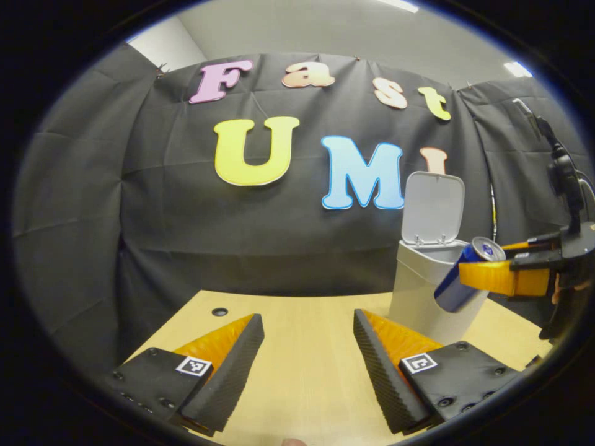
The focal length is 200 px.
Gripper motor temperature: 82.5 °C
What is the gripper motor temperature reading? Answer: 82.5 °C
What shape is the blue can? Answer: The blue can is a cylinder.
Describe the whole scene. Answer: A pale wooden table stands in front of a black cloth backdrop with colourful letters on it. A light-coloured bin with its lid raised is on the right of the table, and another gripper with orange fingers holds a blue can by it. The open jaws of the camera's own gripper show at the bottom of the view.
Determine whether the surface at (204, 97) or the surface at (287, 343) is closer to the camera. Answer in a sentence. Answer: Between the surface at (204, 97) and the surface at (287, 343), the one more in the foreground is the surface at (287, 343).
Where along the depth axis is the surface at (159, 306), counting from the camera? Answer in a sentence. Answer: The surface at (159, 306) has a depth from the camera of 30.0 inches.
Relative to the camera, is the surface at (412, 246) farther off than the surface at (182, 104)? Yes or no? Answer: No
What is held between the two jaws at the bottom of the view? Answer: Nothing, they are open
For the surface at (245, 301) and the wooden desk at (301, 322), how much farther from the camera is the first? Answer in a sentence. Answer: The surface at (245, 301) sits deeper in the scene than the wooden desk at (301, 322), by 5.3 inches.
